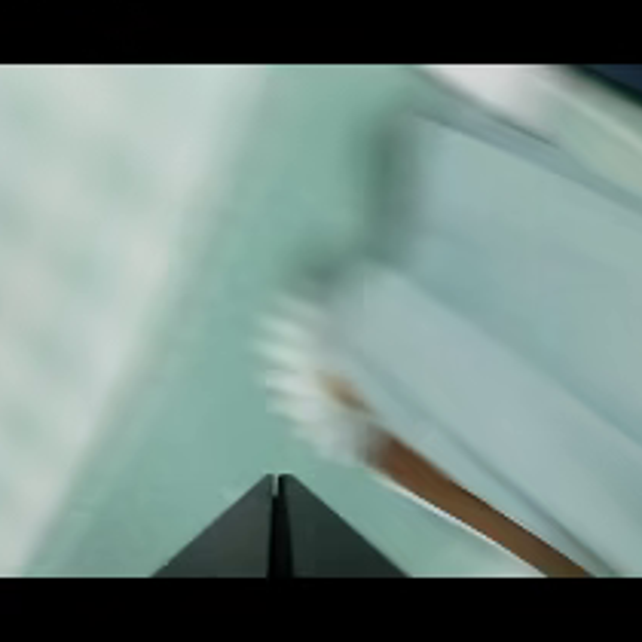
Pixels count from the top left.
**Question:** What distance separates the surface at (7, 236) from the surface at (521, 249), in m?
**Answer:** 0.388 m

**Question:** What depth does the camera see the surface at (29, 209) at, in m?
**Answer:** 0.539 m

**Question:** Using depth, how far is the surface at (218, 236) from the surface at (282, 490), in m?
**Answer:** 0.342 m

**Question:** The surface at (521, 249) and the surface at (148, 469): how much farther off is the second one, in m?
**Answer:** 0.106 m

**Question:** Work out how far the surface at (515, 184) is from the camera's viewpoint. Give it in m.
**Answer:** 0.440 m

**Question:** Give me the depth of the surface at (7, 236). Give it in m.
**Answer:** 0.549 m

